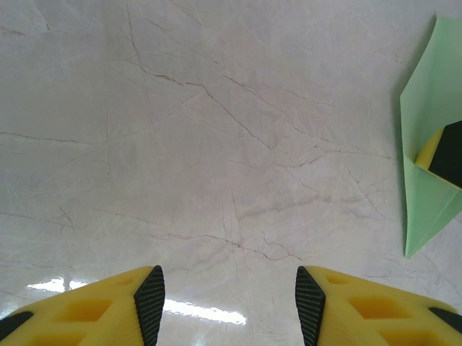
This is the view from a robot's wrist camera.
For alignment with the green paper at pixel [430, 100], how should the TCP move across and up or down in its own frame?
right 18.2 centimeters; up 2.1 centimeters
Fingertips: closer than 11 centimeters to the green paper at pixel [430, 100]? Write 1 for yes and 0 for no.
0
